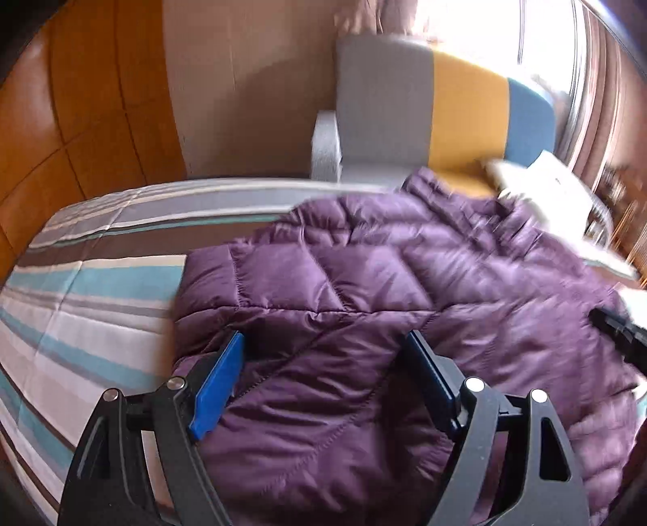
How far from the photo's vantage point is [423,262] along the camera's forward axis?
0.149 m

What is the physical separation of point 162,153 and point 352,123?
3.418ft

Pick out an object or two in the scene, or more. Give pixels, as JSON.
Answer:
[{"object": "striped bedspread", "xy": [81, 291]}]

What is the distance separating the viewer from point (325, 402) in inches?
4.24

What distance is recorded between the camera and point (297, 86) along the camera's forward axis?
96.4 centimetres

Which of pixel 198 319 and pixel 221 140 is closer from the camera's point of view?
pixel 198 319

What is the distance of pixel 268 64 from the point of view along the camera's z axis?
882 millimetres

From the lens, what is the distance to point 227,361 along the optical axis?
0.091 m

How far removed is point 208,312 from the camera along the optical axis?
125mm

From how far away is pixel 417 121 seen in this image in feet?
2.521

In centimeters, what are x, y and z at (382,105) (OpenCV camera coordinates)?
(22.2, -60.9, 75.1)

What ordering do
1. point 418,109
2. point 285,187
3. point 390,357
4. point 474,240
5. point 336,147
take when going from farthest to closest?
point 418,109 > point 336,147 > point 285,187 > point 474,240 > point 390,357

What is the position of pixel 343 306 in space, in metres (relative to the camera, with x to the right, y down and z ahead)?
(0.011, 0.019, 0.128)

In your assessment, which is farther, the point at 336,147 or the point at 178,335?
the point at 336,147

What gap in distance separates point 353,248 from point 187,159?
156.4 centimetres

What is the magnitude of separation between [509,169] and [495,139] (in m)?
0.192

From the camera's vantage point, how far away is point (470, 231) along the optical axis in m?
0.202

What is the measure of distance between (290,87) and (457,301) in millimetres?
1264
